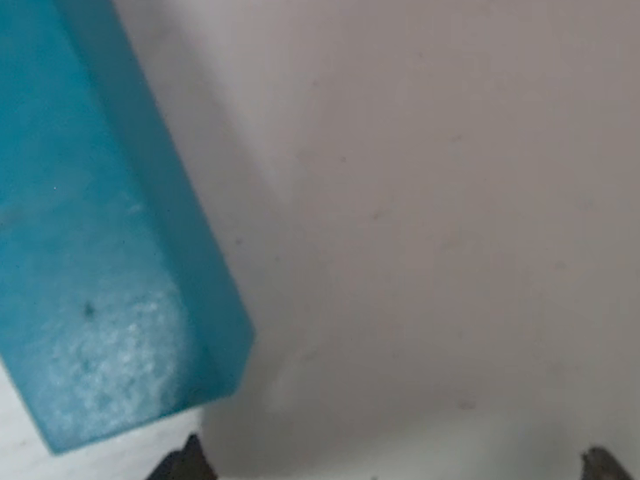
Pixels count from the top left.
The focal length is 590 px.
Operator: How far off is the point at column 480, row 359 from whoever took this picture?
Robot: That's 9.7 cm.
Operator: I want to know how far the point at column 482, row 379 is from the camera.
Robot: The point at column 482, row 379 sits about 9.9 cm away.
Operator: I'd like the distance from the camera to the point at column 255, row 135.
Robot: Looks like 8.8 cm.
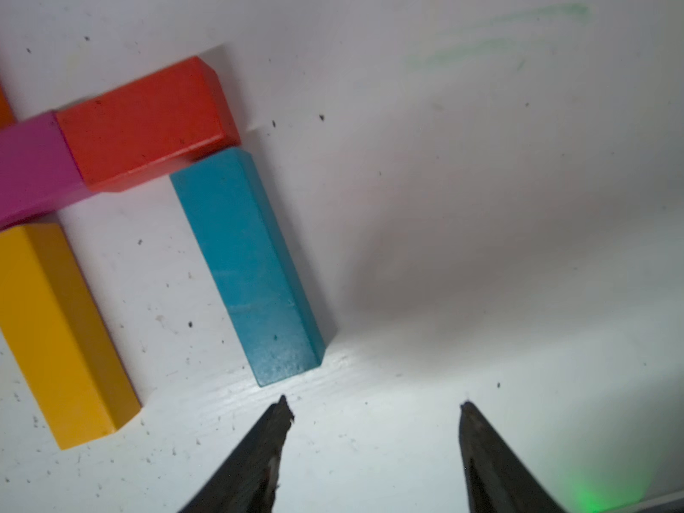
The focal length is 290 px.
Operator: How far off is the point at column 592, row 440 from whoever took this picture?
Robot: That's 13.0 cm.
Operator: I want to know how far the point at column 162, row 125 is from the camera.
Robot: The point at column 162, row 125 sits about 11.4 cm away.
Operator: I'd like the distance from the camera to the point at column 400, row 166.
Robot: Looks like 12.1 cm.
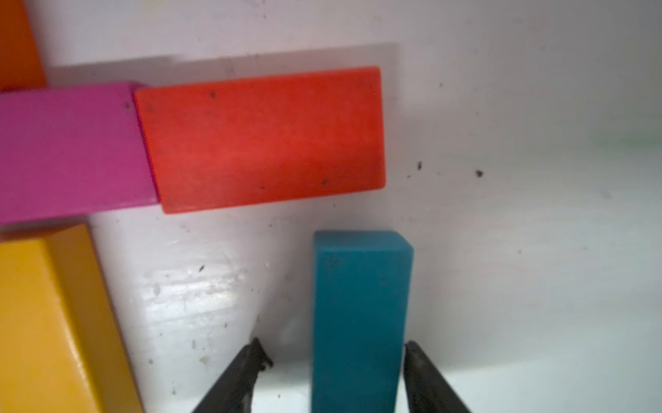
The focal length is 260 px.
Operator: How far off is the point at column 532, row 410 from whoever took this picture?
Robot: That's 11.3 cm.
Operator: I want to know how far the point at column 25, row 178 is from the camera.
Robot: The point at column 25, row 178 sits about 6.1 cm away.
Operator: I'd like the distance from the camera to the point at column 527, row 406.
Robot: Looks like 11.3 cm.
